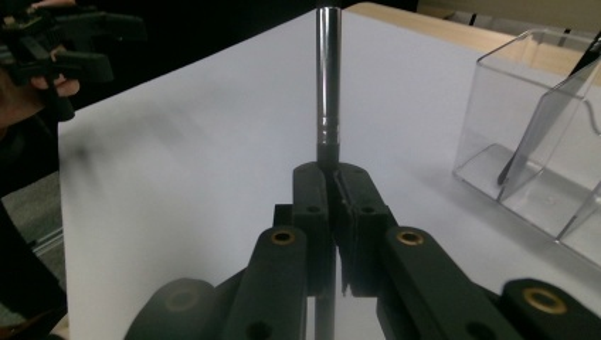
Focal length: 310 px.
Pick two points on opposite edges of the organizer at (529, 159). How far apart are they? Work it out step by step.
Actual size ~ 12.8 cm
Edges: (527, 31), (527, 221)
Size in the image = 221 - 31 = 190 px
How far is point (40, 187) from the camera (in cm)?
178.4
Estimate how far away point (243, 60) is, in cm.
48.2
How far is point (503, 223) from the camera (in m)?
0.219
